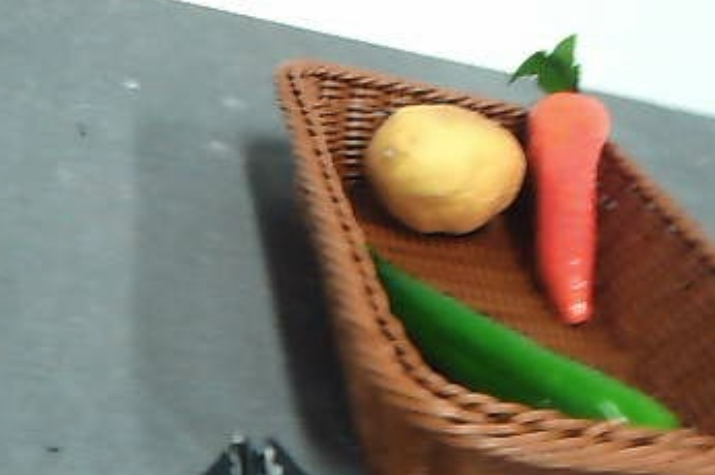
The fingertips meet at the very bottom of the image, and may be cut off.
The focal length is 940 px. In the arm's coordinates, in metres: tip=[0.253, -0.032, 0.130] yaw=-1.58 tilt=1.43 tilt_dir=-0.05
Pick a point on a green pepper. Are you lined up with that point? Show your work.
Green pepper: at (519, 362)
Going straight down, the gripper lands: below the picture
Gap right in the picture ≈ 0.120 m
Gap up in the picture ≈ 0.179 m
Picture right, in the arm's axes = (cos(yaw), sin(yaw)) = (cos(-1.58), sin(-1.58)) = (-0.009, -1.000)
Picture up, in the arm's axes = (-sin(yaw), cos(yaw)) = (1.000, -0.009)
Move = gap right · picture right + gap up · picture up = 0.120 · (-0.009, -1.000) + 0.179 · (1.000, -0.009) = (0.178, -0.122) m
Goal = tip + move = (0.253, -0.032) + (0.178, -0.122) = (0.431, -0.154) m
Distance to move = √(0.178² + (-0.122)²) = 0.216 m
Lined up (within 0.02 m)? 0.216 ≥ 0.02, so no
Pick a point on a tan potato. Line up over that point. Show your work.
Tan potato: at (443, 166)
Going straight down, the gripper lands: below the picture
Gap right in the picture ≈ 0.106 m
Gap up in the picture ≈ 0.305 m
Picture right, in the arm's axes = (cos(yaw), sin(yaw)) = (cos(-1.58), sin(-1.58)) = (-0.009, -1.000)
Picture up, in the arm's axes = (-sin(yaw), cos(yaw)) = (1.000, -0.009)
Move = gap right · picture right + gap up · picture up = 0.106 · (-0.009, -1.000) + 0.305 · (1.000, -0.009) = (0.304, -0.109) m
Goal = tip + move = (0.253, -0.032) + (0.304, -0.109) = (0.557, -0.141) m
Distance to move = √(0.304² + (-0.109)²) = 0.323 m
Lined up before the move (within 0.02 m)? 0.323 ≥ 0.02, so no
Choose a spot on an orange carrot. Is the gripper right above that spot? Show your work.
Orange carrot: at (569, 199)
Going straight down, the gripper lands: below the picture
Gap right in the picture ≈ 0.176 m
Gap up in the picture ≈ 0.319 m
Picture right, in the arm's axes = (cos(yaw), sin(yaw)) = (cos(-1.58), sin(-1.58)) = (-0.009, -1.000)
Picture up, in the arm's axes = (-sin(yaw), cos(yaw)) = (1.000, -0.009)
Move = gap right · picture right + gap up · picture up = 0.176 · (-0.009, -1.000) + 0.319 · (1.000, -0.009) = (0.317, -0.179) m
Goal = tip + move = (0.253, -0.032) + (0.317, -0.179) = (0.570, -0.211) m
Distance to move = √(0.317² + (-0.179)²) = 0.364 m
Lined up (within 0.02 m)? 0.364 ≥ 0.02, so no
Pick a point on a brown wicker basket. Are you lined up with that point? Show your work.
Brown wicker basket: at (447, 436)
Going straight down, the gripper lands: below the picture
Gap right in the picture ≈ 0.072 m
Gap up in the picture ≈ 0.104 m
Picture right, in the arm's axes = (cos(yaw), sin(yaw)) = (cos(-1.58), sin(-1.58)) = (-0.009, -1.000)
Picture up, in the arm's axes = (-sin(yaw), cos(yaw)) = (1.000, -0.009)
Move = gap right · picture right + gap up · picture up = 0.072 · (-0.009, -1.000) + 0.104 · (1.000, -0.009) = (0.103, -0.073) m
Goal = tip + move = (0.253, -0.032) + (0.103, -0.073) = (0.356, -0.105) m
Distance to move = √(0.103² + (-0.073)²) = 0.126 m
Lined up (within 0.02 m)? 0.126 ≥ 0.02, so no
